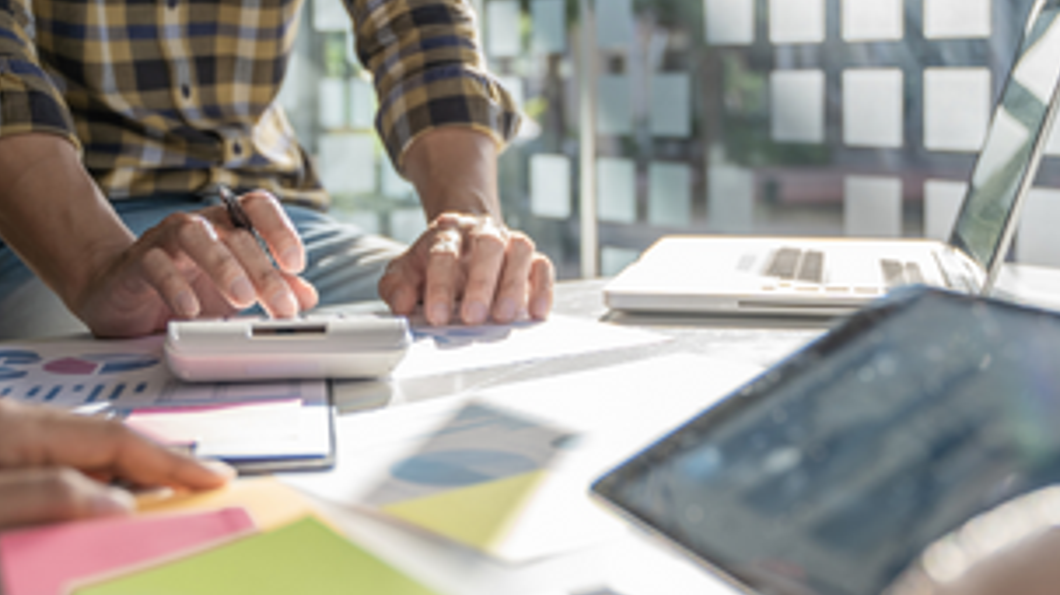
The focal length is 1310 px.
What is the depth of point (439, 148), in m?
1.018
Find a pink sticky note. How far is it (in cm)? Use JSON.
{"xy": [96, 558], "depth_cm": 36.6}
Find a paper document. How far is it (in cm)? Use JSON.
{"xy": [124, 397], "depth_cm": 57.3}
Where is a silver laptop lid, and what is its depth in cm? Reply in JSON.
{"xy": [1023, 120], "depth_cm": 74.2}
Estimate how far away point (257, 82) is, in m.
1.100
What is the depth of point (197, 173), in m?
1.039
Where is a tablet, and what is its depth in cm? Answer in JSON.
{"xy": [925, 442], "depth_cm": 36.6}
